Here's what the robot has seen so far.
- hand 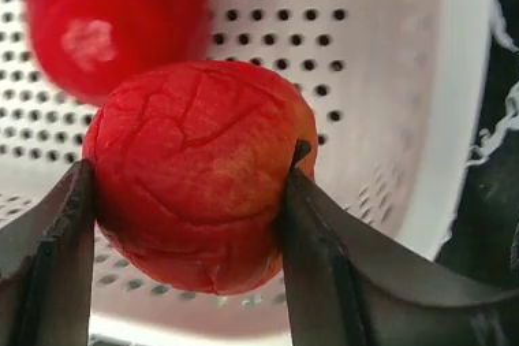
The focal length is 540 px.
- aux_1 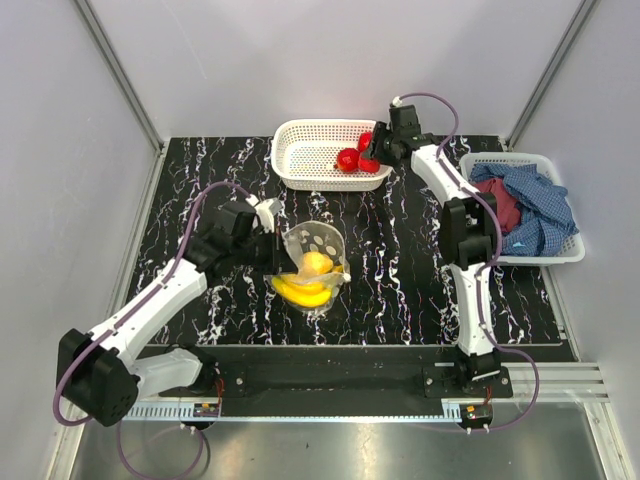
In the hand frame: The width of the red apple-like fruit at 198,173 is 53 mm.
